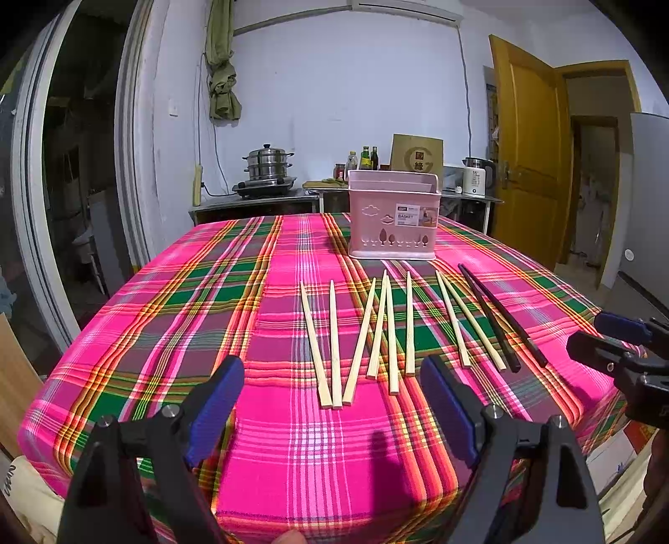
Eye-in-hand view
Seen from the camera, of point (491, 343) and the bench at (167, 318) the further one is the bench at (167, 318).
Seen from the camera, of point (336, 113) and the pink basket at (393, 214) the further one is point (336, 113).
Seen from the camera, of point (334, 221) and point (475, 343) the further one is point (334, 221).
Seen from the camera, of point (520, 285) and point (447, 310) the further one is point (520, 285).
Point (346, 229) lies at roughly 0.57 meters from the camera.
